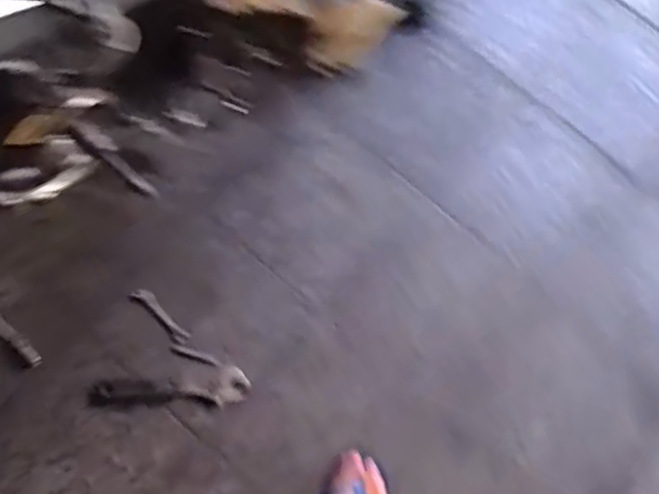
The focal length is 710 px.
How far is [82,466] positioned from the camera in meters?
1.19

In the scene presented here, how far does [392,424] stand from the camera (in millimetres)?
1229

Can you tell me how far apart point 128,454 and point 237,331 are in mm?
272

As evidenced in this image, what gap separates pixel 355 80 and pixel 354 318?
45.4 cm

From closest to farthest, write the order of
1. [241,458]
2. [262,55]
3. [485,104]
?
[262,55]
[241,458]
[485,104]

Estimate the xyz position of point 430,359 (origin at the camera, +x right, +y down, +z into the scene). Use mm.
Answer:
(182, 203, 1264)

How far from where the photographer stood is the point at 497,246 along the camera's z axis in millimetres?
1310

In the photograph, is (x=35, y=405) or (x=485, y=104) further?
(x=485, y=104)

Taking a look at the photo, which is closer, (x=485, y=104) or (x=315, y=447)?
(x=315, y=447)

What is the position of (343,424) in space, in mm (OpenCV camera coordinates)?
(24, 308, 1222)

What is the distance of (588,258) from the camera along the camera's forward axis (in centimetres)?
132.7

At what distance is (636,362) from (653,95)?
1.852ft

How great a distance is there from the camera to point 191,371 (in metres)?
1.22

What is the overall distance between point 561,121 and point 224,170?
69.0 centimetres

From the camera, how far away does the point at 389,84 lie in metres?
1.37

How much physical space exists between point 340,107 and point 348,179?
139 mm

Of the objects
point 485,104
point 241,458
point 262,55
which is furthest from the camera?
point 485,104

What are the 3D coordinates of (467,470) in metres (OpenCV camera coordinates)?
(0.238, 0.387, 1.216)

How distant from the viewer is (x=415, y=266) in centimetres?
129.6

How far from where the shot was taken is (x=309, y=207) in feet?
4.31

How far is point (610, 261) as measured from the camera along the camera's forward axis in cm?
132.8

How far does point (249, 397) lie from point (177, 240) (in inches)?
12.35
